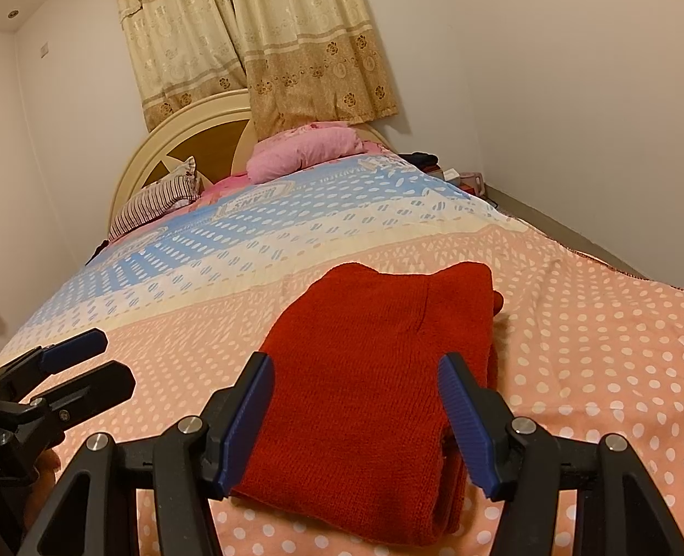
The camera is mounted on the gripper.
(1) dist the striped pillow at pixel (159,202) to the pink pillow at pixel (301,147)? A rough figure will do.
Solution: Somewhere around 33 in.
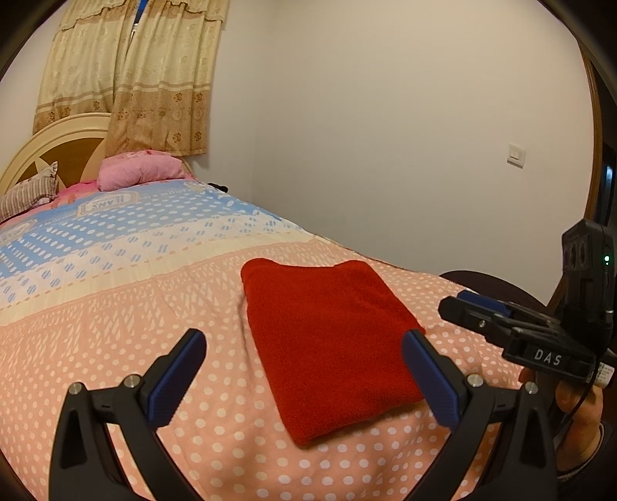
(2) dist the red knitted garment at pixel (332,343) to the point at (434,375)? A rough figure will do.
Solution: Somewhere around 6 in.
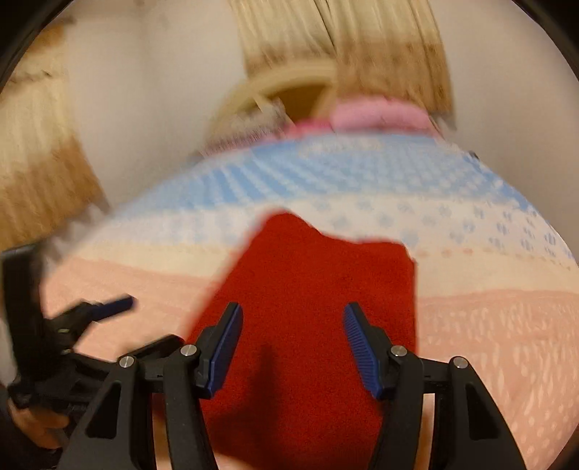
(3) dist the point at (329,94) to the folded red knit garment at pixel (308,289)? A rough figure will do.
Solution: Somewhere around 59 in.
